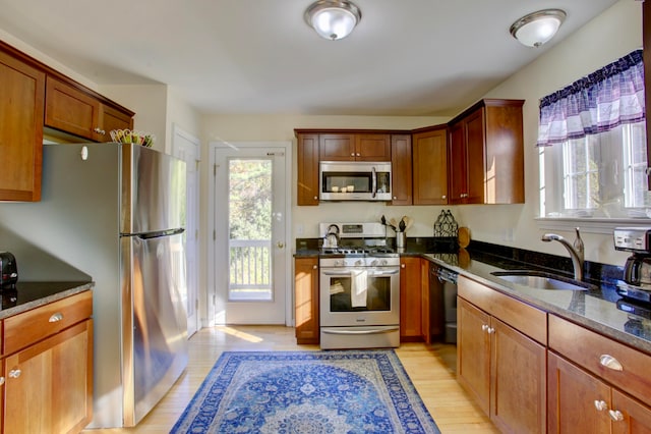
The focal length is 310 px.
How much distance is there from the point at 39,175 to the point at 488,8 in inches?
109

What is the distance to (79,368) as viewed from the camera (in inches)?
69.2

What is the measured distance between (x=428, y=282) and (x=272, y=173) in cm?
209

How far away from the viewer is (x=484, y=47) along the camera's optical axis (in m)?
2.17

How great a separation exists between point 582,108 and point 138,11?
2718mm

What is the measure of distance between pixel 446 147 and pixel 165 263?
282cm

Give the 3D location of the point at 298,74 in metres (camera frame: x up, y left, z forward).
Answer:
(1.19, 0.23, 2.59)

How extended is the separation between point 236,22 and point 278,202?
2.02 meters

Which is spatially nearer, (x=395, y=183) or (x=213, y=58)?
(x=213, y=58)

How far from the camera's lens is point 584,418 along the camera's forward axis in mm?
1189

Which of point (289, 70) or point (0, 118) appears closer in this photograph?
point (0, 118)

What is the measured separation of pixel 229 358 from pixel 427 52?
3006mm

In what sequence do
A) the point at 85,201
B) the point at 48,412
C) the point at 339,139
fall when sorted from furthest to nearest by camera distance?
the point at 339,139, the point at 85,201, the point at 48,412

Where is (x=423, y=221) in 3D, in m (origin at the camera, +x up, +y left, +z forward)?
(-0.06, -1.18, 3.72)

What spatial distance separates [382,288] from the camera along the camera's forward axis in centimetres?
305

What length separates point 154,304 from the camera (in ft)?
6.85

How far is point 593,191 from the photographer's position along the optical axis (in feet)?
6.36

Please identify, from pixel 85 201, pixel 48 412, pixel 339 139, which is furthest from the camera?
pixel 339 139

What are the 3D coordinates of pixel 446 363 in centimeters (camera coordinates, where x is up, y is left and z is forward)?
(-125, -103, 264)

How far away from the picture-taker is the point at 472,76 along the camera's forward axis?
266 cm

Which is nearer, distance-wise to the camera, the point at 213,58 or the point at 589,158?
the point at 589,158

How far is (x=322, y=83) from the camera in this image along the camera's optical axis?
2750 millimetres

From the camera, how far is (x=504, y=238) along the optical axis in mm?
2771
